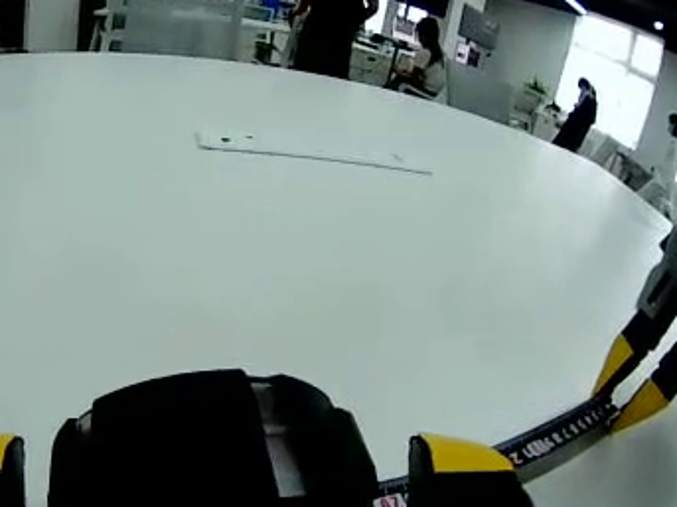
As seen in the photo, which lies farther from the camera: the surface at (x=435, y=379) or the surface at (x=374, y=277)?
the surface at (x=374, y=277)

How far off is the surface at (x=512, y=354) from whoever took this picture? (in centimetres)
26.8 centimetres

does the surface at (x=429, y=8) sit further than 150 centimetres away from the lens
(Y/N)
Y

depth of the surface at (x=141, y=275) relative to the surface at (x=397, y=464), how much more
(in centimetres)
4.6 centimetres

How far away from the viewer does the surface at (x=484, y=354) sit? (in centimetres)
25.9 centimetres

